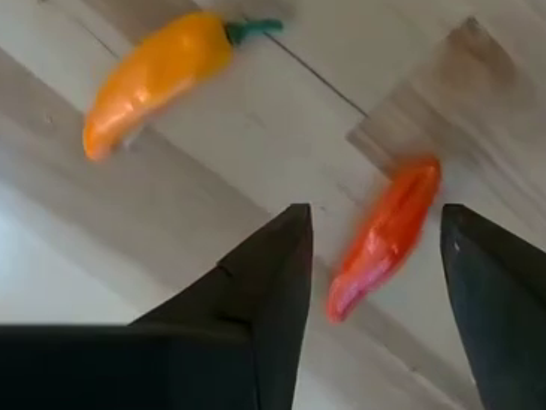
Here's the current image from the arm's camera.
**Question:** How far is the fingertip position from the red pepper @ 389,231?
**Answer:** About 1.6 centimetres.

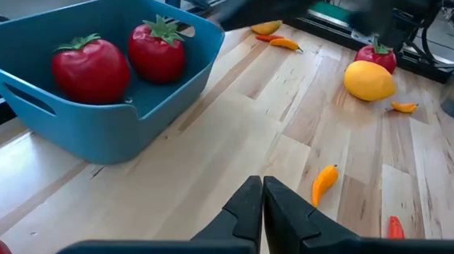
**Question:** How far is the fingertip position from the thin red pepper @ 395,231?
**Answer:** About 19.8 centimetres.

